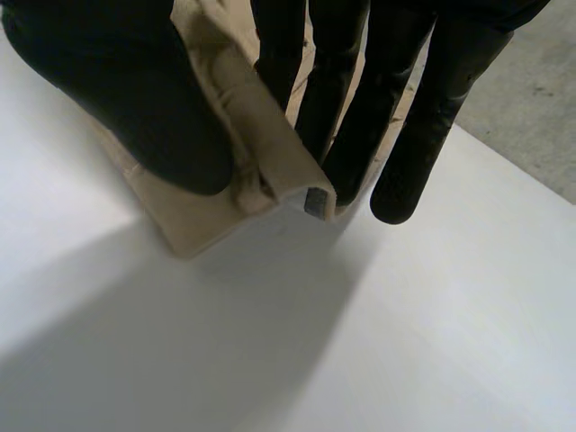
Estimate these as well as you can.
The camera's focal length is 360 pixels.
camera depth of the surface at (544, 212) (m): 0.485
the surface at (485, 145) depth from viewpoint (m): 0.595
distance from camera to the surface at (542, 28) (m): 0.515
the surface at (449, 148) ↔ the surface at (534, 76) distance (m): 0.193
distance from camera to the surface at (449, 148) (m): 0.503
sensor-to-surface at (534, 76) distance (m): 0.539
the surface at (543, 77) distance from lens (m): 0.535
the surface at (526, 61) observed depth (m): 0.538
